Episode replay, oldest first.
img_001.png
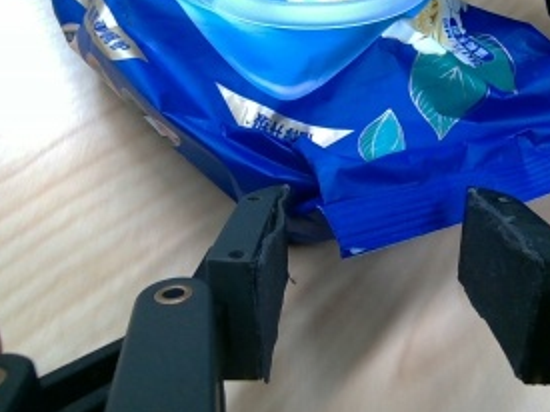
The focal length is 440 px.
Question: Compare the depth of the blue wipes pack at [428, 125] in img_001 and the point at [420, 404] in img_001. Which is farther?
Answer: The blue wipes pack at [428, 125] in img_001 is the farther one.

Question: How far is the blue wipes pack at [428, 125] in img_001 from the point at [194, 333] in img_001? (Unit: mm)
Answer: The distance is about 100 mm.

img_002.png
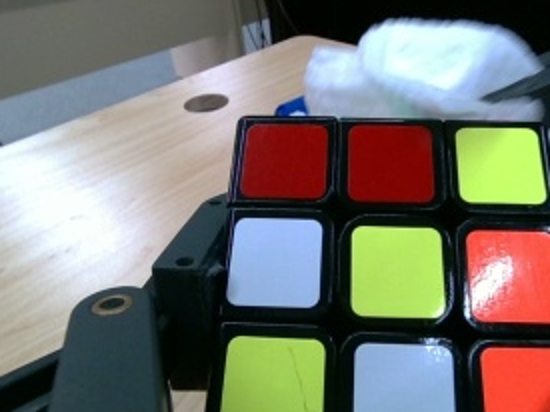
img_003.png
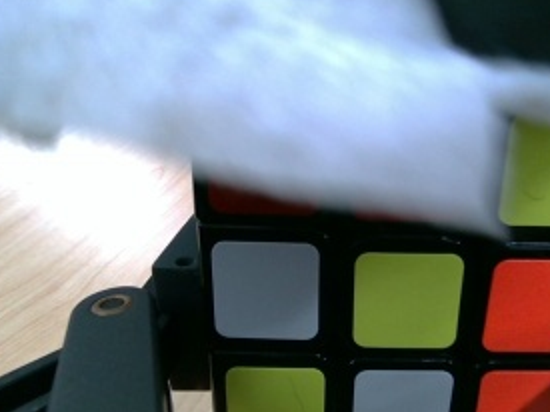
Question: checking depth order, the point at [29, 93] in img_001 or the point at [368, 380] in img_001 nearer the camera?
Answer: It looks like the point at [368, 380] in img_001 is nearer.

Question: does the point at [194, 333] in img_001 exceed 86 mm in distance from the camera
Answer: Nope

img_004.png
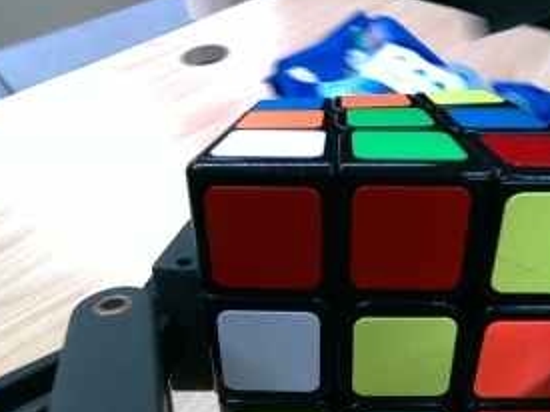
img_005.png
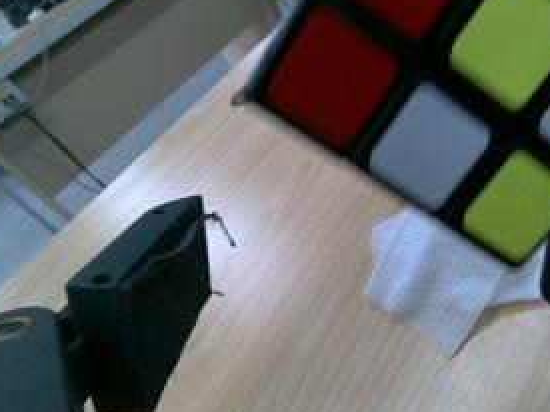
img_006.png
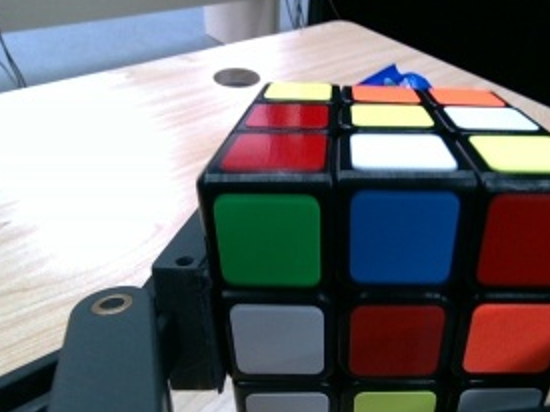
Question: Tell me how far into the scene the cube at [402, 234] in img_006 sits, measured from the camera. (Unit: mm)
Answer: Close to 63 mm.

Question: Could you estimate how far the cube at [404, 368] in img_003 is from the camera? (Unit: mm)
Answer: Close to 70 mm.

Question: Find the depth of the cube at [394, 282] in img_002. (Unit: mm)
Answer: It's 75 mm away.

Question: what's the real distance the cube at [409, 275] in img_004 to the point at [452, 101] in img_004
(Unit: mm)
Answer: Roughly 49 mm.

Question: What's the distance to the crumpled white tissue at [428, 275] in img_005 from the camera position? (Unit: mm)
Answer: 201 mm.

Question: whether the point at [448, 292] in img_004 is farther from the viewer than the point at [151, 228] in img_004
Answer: Nope

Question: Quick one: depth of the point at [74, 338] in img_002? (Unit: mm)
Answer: Estimated at 67 mm.

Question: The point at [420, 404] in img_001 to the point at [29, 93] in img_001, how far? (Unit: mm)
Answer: It's about 161 mm.

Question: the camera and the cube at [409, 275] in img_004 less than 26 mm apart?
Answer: Nope

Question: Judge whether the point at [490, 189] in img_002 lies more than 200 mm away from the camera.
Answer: Nope

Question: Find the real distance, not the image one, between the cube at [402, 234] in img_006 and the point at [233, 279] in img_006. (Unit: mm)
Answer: My estimate is 29 mm.

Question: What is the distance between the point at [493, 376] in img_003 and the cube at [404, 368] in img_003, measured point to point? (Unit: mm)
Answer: I get 15 mm.

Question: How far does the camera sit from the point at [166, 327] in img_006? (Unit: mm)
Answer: 76 mm.

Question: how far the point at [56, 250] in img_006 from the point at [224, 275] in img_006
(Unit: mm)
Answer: The distance is about 244 mm.

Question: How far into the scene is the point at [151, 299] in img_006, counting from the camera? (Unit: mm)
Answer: 77 mm.

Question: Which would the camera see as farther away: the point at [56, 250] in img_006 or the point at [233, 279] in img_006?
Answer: The point at [56, 250] in img_006 is further.

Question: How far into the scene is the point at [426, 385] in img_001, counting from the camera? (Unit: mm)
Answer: About 109 mm from the camera.

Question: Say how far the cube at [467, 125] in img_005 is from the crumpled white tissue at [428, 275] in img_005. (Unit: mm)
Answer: They're about 139 mm apart.

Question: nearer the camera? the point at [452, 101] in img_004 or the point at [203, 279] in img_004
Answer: It looks like the point at [203, 279] in img_004 is nearer.

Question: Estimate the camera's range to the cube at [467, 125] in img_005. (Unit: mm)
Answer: Roughly 77 mm from the viewpoint.

